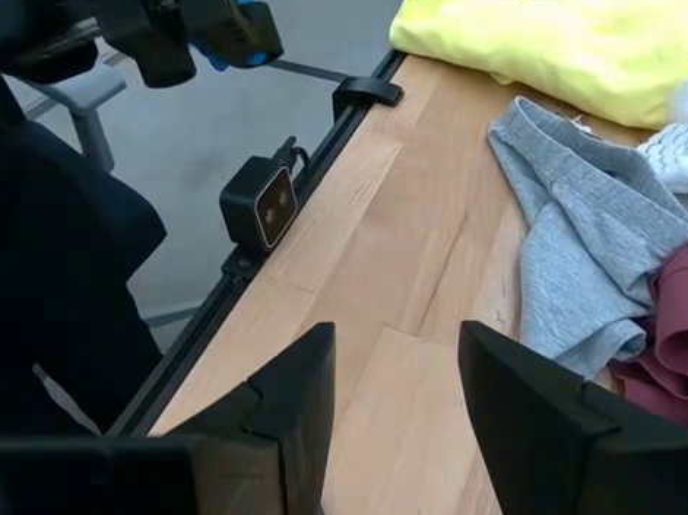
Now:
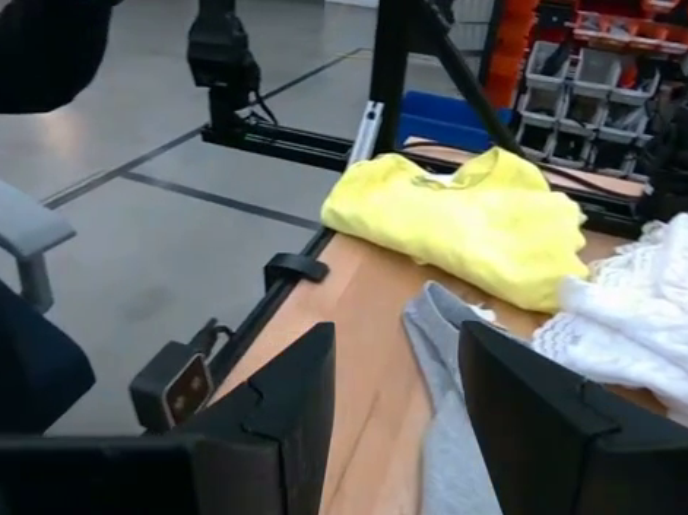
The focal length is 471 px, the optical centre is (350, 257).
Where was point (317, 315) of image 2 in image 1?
[393, 142]
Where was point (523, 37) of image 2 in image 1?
out of view
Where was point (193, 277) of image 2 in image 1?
[242, 142]
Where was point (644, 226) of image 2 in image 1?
out of view
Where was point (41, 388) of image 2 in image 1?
[120, 239]
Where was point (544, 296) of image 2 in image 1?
[651, 109]
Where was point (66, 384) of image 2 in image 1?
[141, 236]
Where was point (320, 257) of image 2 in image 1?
[393, 79]
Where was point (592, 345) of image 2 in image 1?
out of view
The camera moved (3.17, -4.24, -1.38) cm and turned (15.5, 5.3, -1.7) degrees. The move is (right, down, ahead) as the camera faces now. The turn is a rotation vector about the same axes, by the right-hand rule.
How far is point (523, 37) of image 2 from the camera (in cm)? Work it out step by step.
In image 1: out of view, so can't triangulate
Estimated depth ~ 226.0 cm
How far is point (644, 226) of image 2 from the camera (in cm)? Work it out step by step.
In image 1: out of view, so can't triangulate
Estimated depth ~ 55.0 cm
